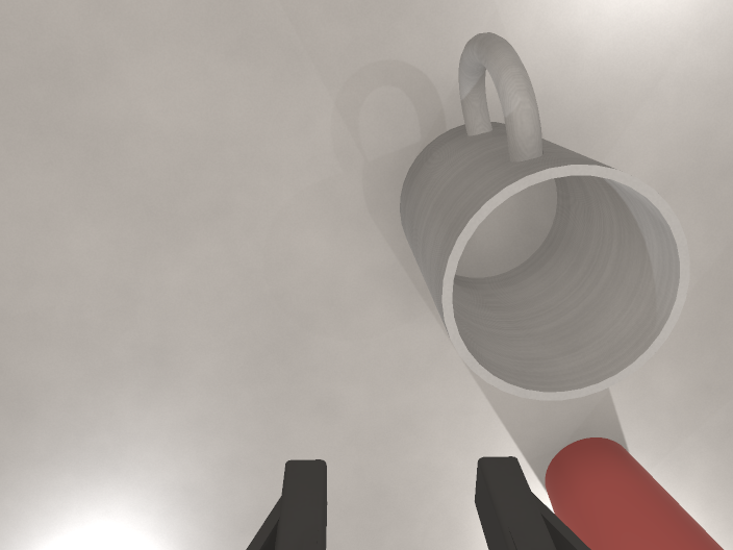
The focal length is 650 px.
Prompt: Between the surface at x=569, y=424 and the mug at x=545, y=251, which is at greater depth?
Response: The surface at x=569, y=424.

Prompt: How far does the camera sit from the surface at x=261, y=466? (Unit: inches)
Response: ~13.1 inches.

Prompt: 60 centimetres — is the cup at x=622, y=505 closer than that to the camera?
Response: Yes.

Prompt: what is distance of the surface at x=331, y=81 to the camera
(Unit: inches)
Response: ~10.7 inches.

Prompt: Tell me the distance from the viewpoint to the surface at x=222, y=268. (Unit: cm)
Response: ~29.6 centimetres.

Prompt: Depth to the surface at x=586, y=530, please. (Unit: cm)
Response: ~28.6 centimetres.

